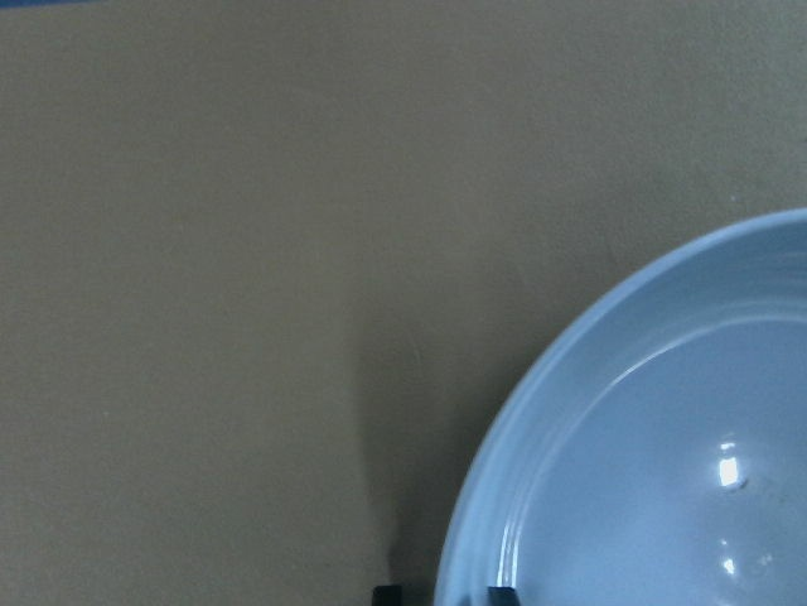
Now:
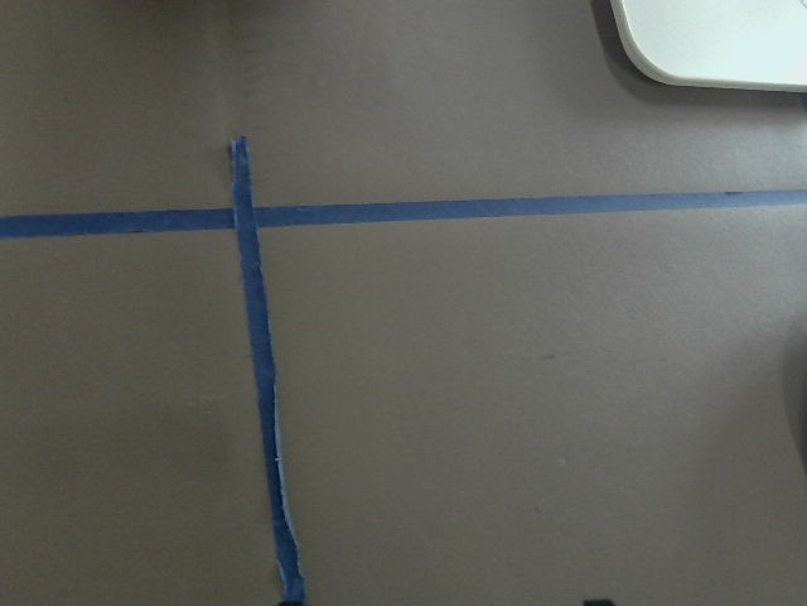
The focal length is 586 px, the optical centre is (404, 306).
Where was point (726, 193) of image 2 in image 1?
out of view
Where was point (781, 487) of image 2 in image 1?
out of view
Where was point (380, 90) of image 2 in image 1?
out of view
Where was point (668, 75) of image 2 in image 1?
out of view
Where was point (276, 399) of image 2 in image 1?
out of view
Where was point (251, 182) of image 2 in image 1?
out of view
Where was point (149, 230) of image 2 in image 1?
out of view
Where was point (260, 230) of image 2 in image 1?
out of view
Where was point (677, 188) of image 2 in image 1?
out of view
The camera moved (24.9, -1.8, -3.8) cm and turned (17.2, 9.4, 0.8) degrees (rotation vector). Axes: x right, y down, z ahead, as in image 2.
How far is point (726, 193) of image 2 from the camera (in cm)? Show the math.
Match in image 1: out of view, so can't triangulate
Estimated depth ≈ 37.1 cm
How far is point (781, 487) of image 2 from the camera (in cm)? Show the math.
Match in image 1: out of view, so can't triangulate
Estimated depth ≈ 33.2 cm
